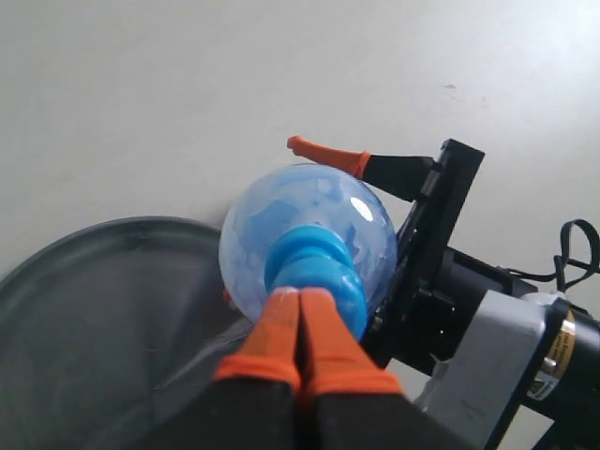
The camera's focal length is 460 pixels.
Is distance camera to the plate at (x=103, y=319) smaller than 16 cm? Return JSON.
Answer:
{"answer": false}
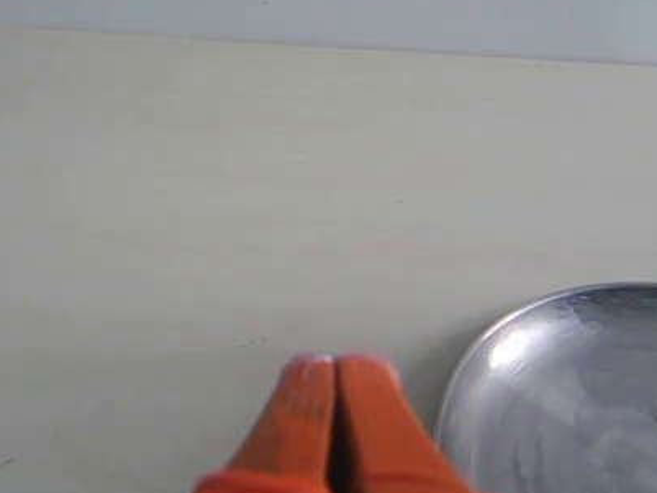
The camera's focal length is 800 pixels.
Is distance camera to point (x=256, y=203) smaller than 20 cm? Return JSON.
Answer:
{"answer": false}
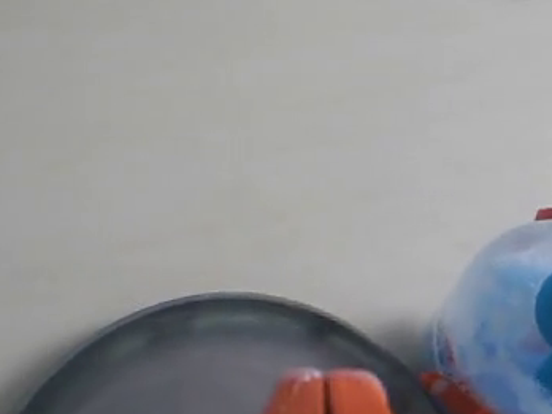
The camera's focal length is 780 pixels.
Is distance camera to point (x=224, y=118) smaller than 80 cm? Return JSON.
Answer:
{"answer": true}
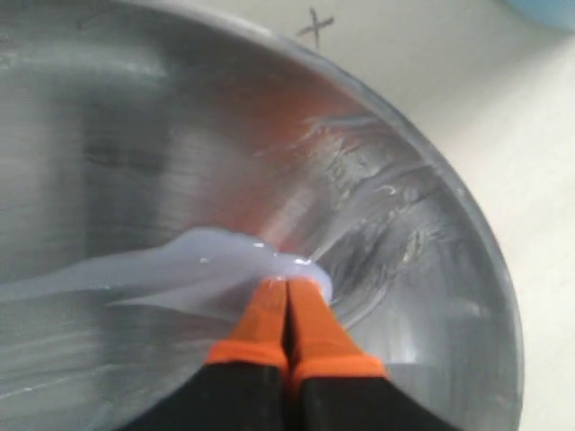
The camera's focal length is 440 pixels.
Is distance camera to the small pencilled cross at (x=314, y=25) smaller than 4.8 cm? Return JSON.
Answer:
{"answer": false}
